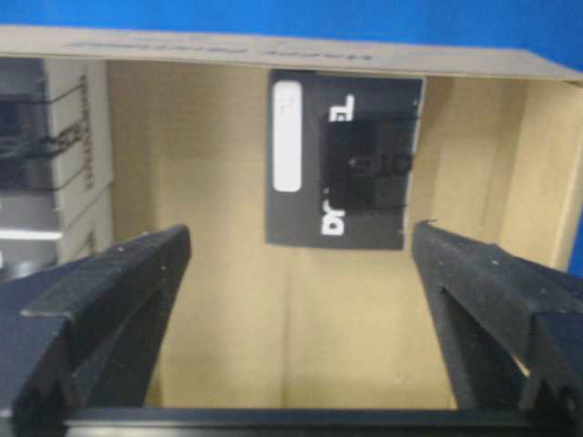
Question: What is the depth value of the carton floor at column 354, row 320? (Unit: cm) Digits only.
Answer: 28

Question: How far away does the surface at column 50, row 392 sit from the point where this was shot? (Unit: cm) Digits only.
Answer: 9

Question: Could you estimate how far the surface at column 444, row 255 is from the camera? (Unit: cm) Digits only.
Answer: 14

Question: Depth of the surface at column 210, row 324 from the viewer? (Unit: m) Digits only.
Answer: 0.28

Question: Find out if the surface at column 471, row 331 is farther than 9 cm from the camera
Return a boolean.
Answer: true

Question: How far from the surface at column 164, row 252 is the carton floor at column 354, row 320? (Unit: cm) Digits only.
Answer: 16

